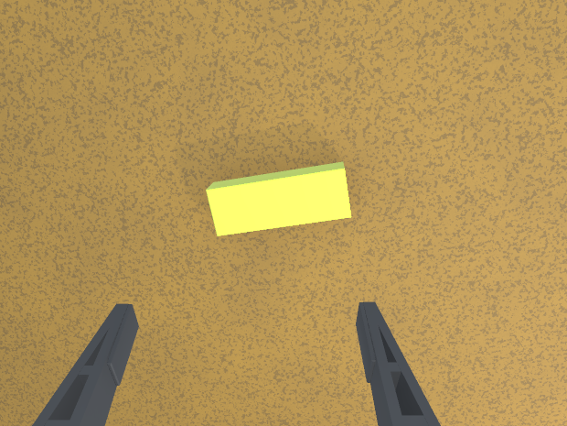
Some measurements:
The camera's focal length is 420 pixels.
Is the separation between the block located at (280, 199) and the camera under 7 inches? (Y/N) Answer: N
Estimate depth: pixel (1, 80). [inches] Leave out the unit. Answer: 9.9
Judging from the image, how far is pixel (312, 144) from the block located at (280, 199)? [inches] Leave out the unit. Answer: 1.5
